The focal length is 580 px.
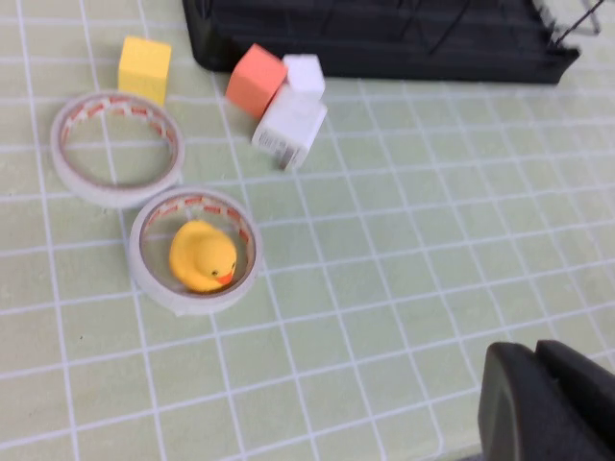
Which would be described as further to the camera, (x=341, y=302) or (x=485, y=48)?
(x=485, y=48)

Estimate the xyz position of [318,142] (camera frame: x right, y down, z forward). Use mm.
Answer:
(13, -86, 516)

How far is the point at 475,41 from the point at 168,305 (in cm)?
44.6

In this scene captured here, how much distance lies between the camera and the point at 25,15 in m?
0.47

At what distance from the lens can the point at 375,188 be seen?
0.51m

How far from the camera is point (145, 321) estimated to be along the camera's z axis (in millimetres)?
392

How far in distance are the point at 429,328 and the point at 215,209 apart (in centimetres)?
19.3

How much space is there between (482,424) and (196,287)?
1.006 ft

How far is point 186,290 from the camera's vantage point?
1.328 feet

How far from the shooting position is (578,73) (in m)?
0.71

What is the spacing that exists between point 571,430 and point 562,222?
1.798ft

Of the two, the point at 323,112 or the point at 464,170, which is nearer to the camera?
the point at 323,112

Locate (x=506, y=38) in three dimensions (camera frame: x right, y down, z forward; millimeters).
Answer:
(228, -225, 657)

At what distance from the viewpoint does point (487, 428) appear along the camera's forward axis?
11.0cm

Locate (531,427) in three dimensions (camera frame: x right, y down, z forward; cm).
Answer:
(3.1, 2.6, 8.0)

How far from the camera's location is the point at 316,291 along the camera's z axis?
0.45 meters

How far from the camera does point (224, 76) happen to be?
1.684 ft

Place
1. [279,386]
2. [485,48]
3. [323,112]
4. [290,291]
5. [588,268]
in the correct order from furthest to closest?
[485,48] > [588,268] > [323,112] > [290,291] > [279,386]

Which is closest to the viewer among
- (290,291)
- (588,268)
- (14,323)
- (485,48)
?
(14,323)

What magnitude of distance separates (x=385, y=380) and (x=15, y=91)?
350 millimetres

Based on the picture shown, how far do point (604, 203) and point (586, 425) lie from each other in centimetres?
60.4

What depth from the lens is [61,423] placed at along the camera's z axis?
34.9 cm

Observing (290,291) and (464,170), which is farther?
(464,170)
